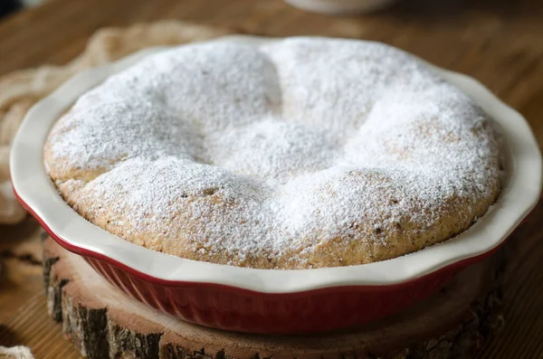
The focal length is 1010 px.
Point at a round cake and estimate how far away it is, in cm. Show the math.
Pixel: (276, 153)
Opposite edges: (44, 153), (497, 156)
Apparent size = √((497 − 44)² + (156 − 153)²) = 453 px
Physical size ≈ 23.5 cm
Depth = focal length × physical size / apparent size = 1010 × 23.5 / 453 = 52.4 cm
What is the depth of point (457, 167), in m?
0.509
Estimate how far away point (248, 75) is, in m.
0.583
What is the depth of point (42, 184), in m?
0.511
